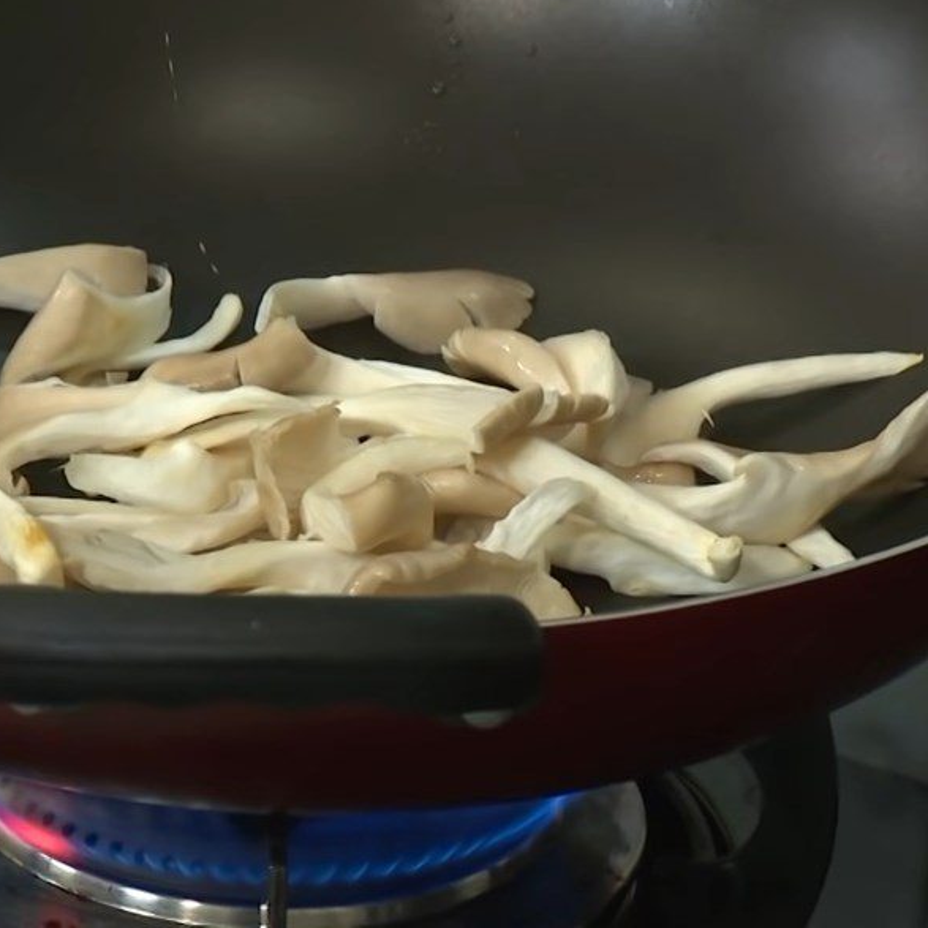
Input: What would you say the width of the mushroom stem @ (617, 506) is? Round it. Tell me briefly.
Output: Probably around 0.01 meters.
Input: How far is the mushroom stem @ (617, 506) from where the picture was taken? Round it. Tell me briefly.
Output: Looks like 0.80 meters.
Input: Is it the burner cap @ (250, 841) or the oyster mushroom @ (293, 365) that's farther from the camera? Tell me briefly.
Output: I'd go with the oyster mushroom.
